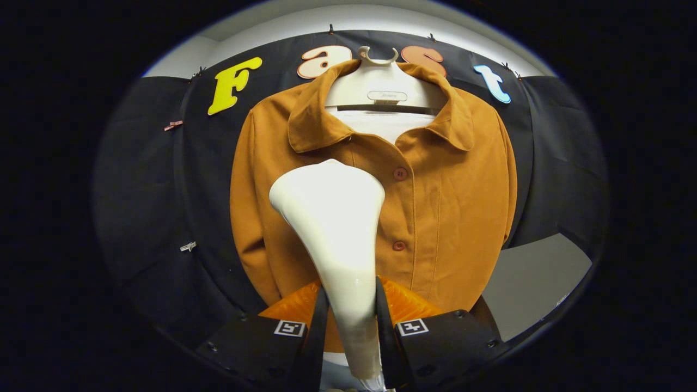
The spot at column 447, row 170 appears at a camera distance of 18.2 centimeters.
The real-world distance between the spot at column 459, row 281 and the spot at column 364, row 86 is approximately 34.0 centimeters.
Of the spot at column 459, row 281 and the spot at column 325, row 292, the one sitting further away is the spot at column 459, row 281.
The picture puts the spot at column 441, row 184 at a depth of 18.7 centimeters.
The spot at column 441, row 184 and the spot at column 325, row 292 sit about 17.3 centimeters from each other.
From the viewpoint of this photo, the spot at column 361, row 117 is 17.0 centimeters away.
